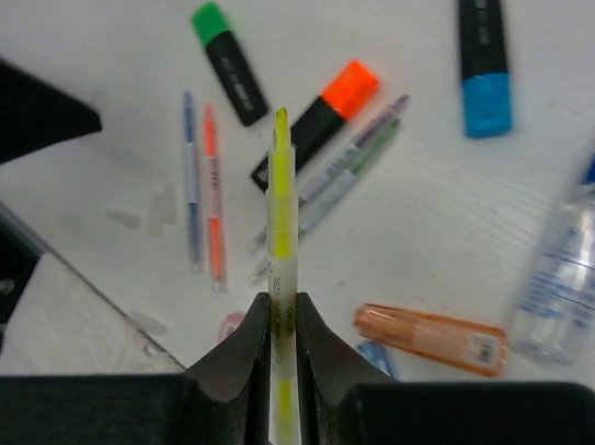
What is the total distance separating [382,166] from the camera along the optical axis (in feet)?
0.909

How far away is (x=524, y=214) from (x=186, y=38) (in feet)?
0.940

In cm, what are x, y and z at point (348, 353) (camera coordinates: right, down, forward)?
(1.1, 2.8, 9.2)

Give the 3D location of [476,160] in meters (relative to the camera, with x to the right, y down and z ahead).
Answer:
(0.106, -0.036, 0.257)

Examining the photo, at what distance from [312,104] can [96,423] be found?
0.894ft

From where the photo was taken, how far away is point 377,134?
11.02 inches

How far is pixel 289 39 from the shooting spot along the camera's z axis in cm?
31.8

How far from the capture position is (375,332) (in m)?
0.254

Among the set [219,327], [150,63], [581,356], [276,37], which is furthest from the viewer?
[150,63]

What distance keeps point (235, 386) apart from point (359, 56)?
0.269m

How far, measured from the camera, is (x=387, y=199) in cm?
27.3

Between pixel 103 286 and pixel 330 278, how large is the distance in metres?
0.195

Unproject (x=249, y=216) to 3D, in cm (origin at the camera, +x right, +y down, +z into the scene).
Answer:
(-3.4, -0.4, 30.7)

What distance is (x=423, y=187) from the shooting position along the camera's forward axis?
0.266 m

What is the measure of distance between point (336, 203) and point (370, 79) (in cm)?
8.1

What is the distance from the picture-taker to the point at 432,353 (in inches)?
9.34

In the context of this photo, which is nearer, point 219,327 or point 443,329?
point 443,329

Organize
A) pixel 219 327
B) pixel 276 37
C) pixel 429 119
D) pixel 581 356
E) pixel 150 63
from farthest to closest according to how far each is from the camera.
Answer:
pixel 150 63, pixel 276 37, pixel 219 327, pixel 429 119, pixel 581 356

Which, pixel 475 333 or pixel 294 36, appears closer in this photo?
pixel 475 333

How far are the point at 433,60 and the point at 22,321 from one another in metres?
0.389

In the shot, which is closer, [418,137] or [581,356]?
[581,356]

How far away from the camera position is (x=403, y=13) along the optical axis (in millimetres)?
289

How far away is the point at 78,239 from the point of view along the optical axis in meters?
0.366
